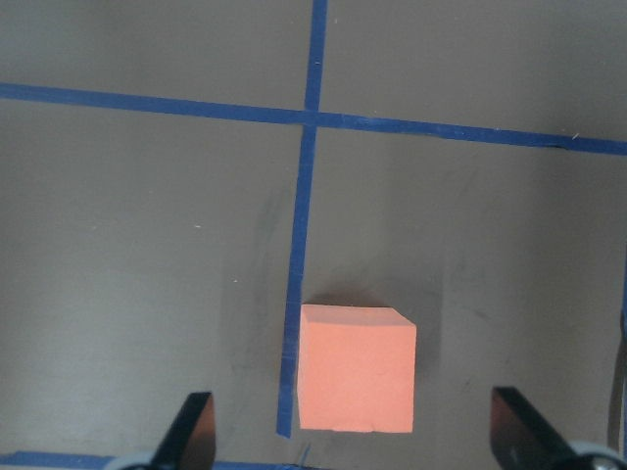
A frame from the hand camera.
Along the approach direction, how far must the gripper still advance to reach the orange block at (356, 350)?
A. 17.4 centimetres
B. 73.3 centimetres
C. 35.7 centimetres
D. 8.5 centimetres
D
